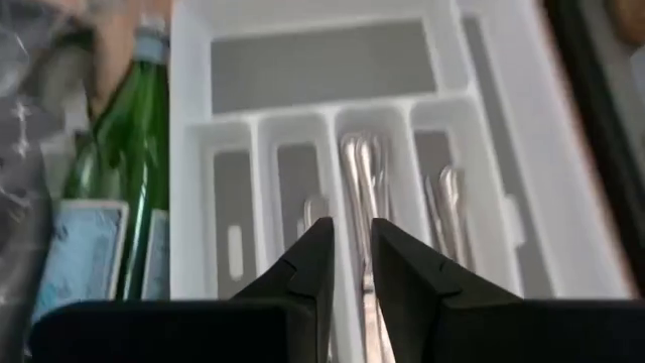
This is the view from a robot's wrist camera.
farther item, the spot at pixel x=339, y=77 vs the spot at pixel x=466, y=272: The spot at pixel x=339, y=77
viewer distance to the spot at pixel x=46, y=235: 22.8 centimetres
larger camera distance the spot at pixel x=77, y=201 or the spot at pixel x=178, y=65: The spot at pixel x=178, y=65
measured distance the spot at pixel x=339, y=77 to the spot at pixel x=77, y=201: 23.2 centimetres
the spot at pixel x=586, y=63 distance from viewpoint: 30.0 centimetres
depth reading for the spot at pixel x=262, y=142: 26.7 centimetres
